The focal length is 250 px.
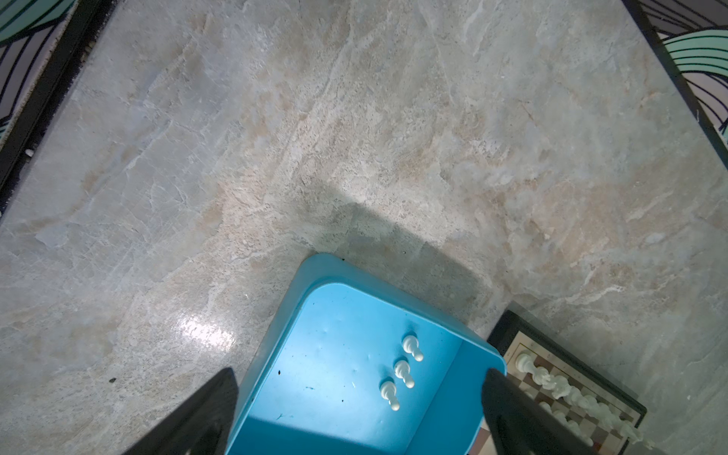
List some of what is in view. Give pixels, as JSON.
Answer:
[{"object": "blue tray", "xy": [315, 267]}]

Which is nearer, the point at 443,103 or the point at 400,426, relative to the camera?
the point at 443,103

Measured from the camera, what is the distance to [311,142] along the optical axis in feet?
0.660

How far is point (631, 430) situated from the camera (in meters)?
0.333

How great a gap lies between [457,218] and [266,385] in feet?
0.726

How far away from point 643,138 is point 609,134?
0.053m

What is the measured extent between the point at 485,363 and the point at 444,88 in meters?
0.230

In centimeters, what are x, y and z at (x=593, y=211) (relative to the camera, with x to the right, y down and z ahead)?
(26.3, -2.4, 28.6)

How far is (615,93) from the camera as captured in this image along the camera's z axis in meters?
0.267

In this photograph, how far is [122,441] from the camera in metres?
0.202

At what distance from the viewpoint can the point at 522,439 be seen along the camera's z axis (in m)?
0.072

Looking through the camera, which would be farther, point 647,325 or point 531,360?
point 647,325

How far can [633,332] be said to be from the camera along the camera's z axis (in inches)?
13.27

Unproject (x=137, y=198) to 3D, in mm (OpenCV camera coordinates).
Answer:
(-155, -23, 179)

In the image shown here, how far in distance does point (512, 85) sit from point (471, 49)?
5.1cm

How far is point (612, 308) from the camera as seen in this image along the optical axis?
319 millimetres

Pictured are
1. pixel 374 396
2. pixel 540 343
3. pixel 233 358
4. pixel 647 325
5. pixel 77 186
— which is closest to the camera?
pixel 77 186

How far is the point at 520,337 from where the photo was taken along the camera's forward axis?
266 millimetres
